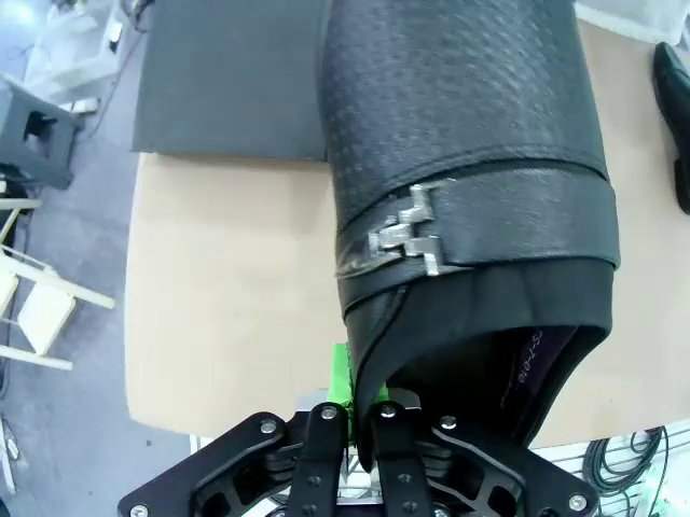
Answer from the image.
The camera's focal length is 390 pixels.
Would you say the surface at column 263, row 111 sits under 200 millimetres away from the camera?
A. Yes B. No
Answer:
B
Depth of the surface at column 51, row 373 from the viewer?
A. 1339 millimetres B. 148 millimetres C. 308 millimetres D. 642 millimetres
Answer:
A
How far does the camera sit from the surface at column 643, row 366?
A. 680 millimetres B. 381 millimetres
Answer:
B
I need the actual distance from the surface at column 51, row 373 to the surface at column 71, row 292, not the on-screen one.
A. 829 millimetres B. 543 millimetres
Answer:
B
